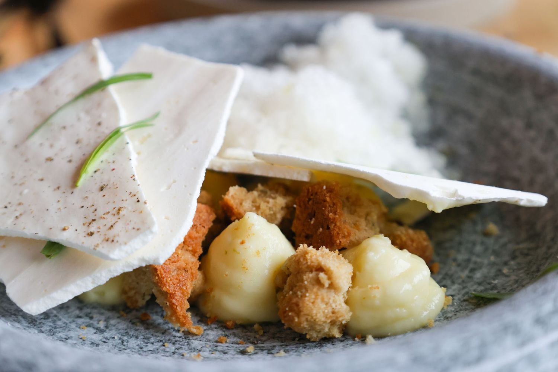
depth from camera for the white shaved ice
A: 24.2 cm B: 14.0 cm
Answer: A
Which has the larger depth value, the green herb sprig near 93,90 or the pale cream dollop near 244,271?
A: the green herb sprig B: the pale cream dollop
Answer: A
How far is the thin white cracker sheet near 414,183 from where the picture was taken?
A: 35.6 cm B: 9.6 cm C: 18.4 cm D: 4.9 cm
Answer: C
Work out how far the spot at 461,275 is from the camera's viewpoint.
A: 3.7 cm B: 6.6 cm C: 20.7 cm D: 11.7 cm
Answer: C
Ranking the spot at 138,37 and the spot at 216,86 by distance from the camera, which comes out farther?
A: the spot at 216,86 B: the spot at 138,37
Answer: B
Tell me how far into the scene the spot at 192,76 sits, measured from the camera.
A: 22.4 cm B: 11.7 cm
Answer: A
